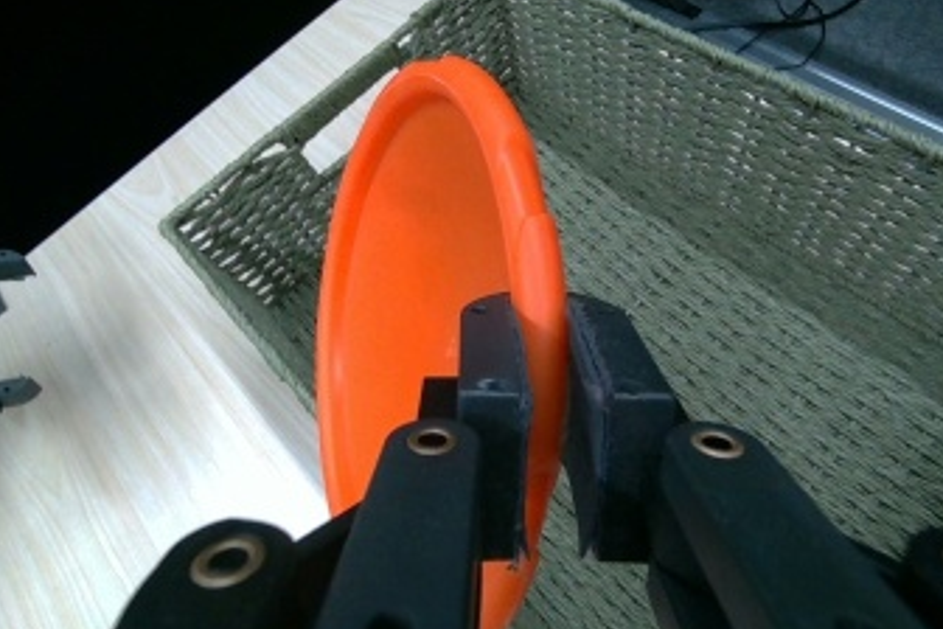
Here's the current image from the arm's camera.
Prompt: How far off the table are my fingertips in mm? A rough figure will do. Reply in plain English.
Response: To bring its tips level with the table, the hand must descend 248 millimetres.

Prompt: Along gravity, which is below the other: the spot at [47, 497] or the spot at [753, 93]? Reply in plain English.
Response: Of the spot at [47, 497] and the spot at [753, 93], the spot at [47, 497] is lower.

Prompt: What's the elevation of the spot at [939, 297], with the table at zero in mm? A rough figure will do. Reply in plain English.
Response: Relative to the table, the height of the spot at [939, 297] is 33 millimetres.

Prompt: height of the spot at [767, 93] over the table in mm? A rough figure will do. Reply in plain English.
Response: Relative to the table, the height of the spot at [767, 93] is 106 millimetres.

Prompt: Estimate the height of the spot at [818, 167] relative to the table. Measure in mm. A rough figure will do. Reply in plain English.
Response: Measured up from the table, the spot at [818, 167] is at 78 millimetres.

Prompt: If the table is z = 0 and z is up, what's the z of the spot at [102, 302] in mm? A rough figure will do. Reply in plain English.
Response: Measured up from the table, the spot at [102, 302] is at 0 millimetres.

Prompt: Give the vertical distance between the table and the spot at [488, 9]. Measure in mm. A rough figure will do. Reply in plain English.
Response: Measured up from the table, the spot at [488, 9] is at 86 millimetres.

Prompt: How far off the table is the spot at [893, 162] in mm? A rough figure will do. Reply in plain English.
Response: Measured up from the table, the spot at [893, 162] is at 99 millimetres.

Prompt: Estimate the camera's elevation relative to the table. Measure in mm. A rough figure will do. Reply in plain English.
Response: The lens's height over the table is 350 millimetres.

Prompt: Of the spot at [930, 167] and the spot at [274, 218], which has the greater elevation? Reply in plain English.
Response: The one that's higher is the spot at [930, 167].

